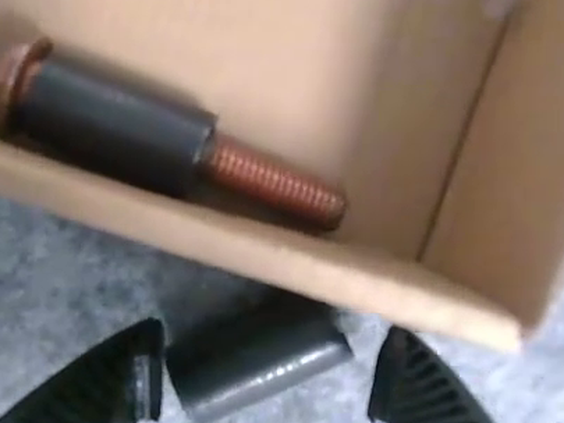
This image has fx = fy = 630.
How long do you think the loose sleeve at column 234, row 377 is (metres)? 0.04 meters
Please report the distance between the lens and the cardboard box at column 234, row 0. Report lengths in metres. 0.13 meters
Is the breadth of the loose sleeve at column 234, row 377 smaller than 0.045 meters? yep
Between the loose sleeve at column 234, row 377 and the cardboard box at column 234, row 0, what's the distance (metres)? 0.08 meters
